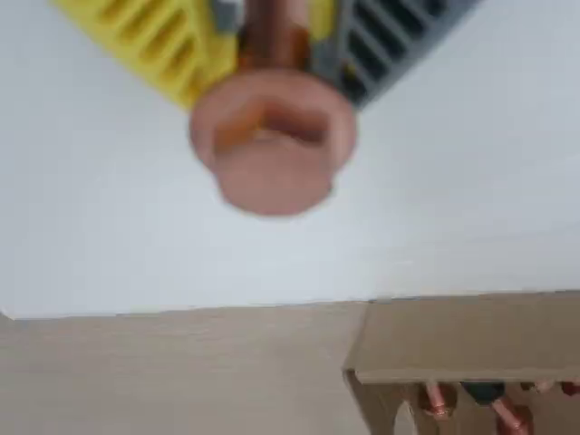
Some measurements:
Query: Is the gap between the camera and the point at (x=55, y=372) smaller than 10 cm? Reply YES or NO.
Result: NO.
